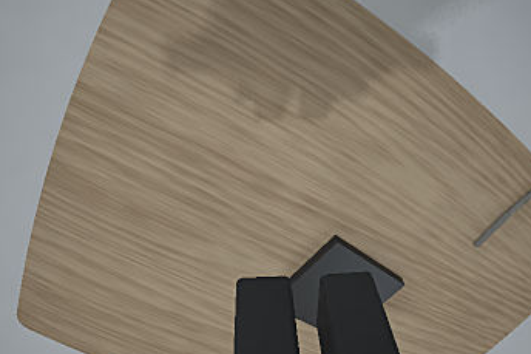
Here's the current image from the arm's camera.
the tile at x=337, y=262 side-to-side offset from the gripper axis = 3 cm to the right
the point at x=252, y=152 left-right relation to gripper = left
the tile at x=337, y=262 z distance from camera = 24 cm
